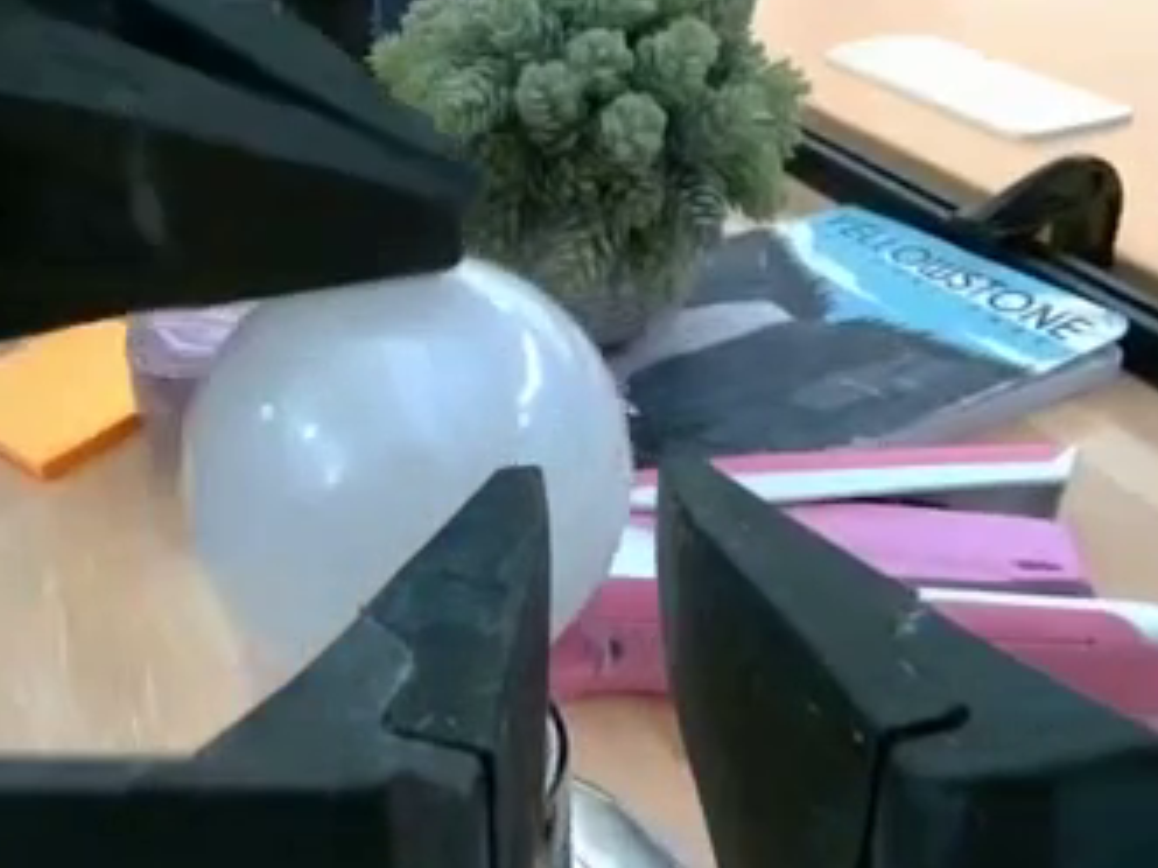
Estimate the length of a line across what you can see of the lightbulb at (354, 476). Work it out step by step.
Physical size: about 5.5 cm
Edge pixels: (190, 508), (623, 425)
Size in pixels = sqrt((623 - 190)^2 + (508 - 425)^2) = 441 px
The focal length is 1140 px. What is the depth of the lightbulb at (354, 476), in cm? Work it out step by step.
Depth = focal length * physical size / size in pixels = 1140 * 5.5 / 441 = 14.2 cm
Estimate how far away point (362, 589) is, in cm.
13.1
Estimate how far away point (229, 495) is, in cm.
13.8
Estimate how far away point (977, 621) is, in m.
0.262
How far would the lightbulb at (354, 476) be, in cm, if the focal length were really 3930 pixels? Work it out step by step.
Depth = focal length * physical size / size in pixels = 3930 * 5.5 / 441 = 49.0 cm
